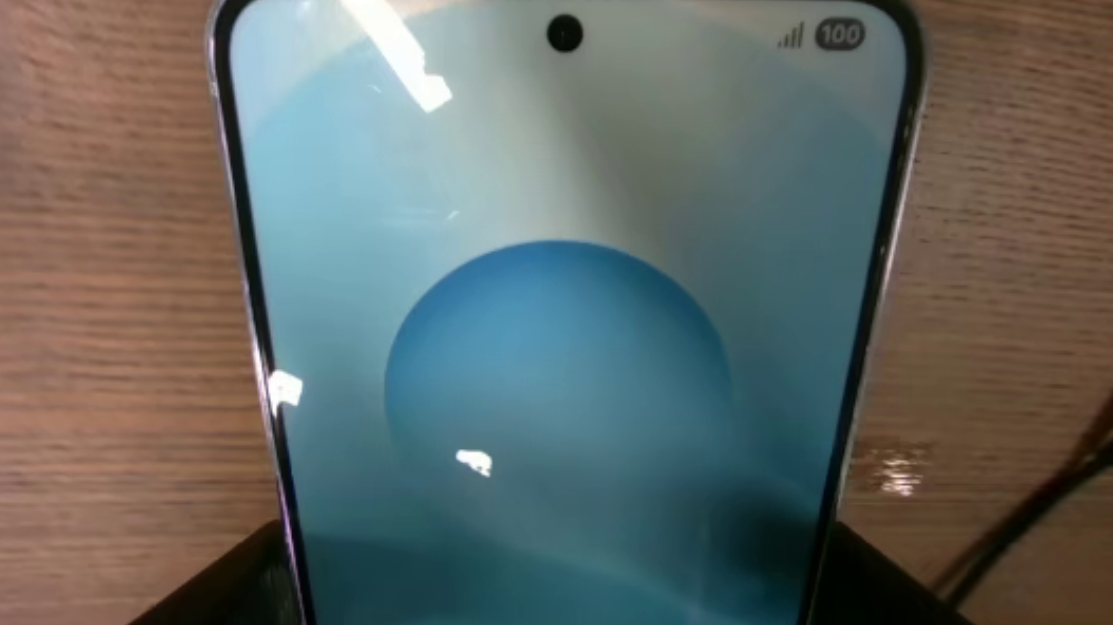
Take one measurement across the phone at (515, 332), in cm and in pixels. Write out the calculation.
Real size ≈ 7.0 cm
Edges: (251, 326), (866, 340)
Apparent size = √((866 - 251)² + (340 - 326)²) = 615 px
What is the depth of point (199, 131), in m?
0.110
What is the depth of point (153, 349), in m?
0.122
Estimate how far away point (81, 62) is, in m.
0.103
